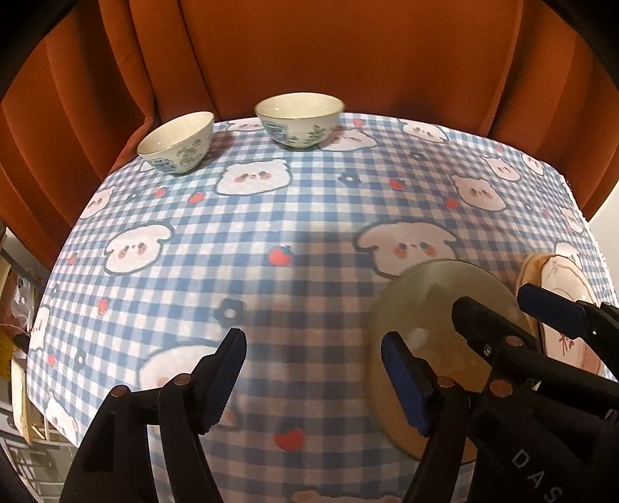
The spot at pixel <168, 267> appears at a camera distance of 0.222 metres.
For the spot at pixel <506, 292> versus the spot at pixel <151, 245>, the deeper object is the spot at pixel <151, 245>.
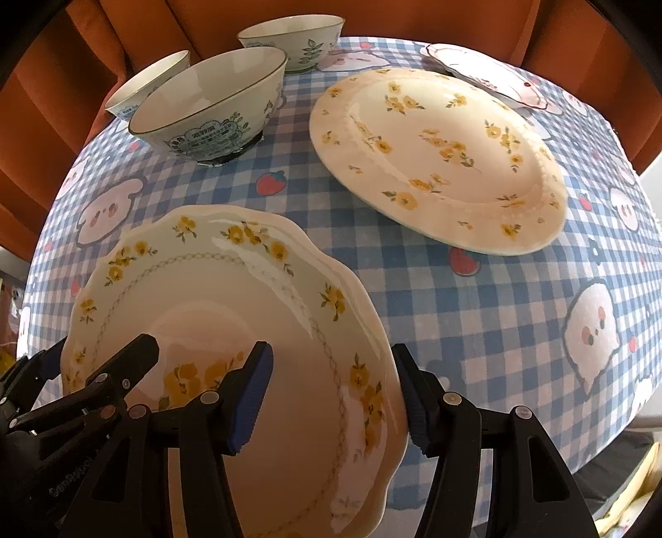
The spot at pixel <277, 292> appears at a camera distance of 0.124 metres.
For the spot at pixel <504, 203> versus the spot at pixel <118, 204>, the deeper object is the spot at pixel <118, 204>.
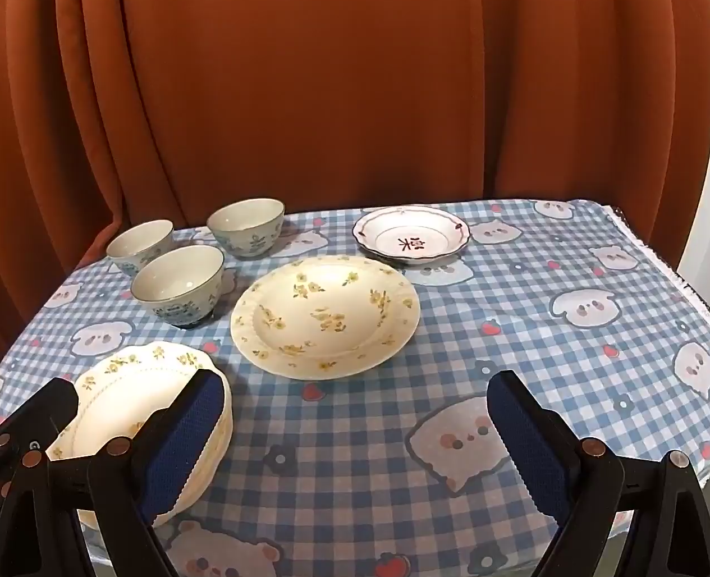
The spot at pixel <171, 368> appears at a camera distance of 0.322 metres.
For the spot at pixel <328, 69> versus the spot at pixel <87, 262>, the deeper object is the spot at pixel <87, 262>.
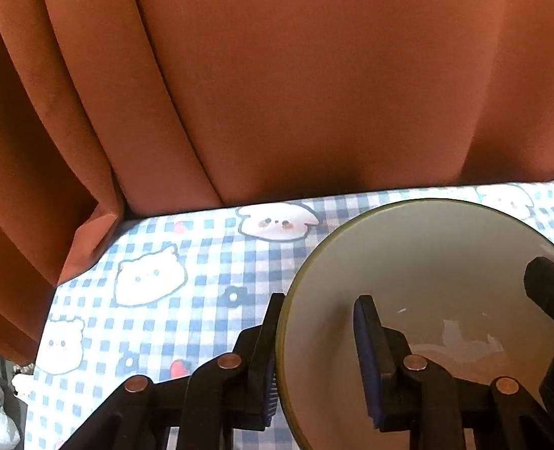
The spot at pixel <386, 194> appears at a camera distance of 0.398 metres.
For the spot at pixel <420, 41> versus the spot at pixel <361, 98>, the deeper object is the spot at pixel <361, 98>.
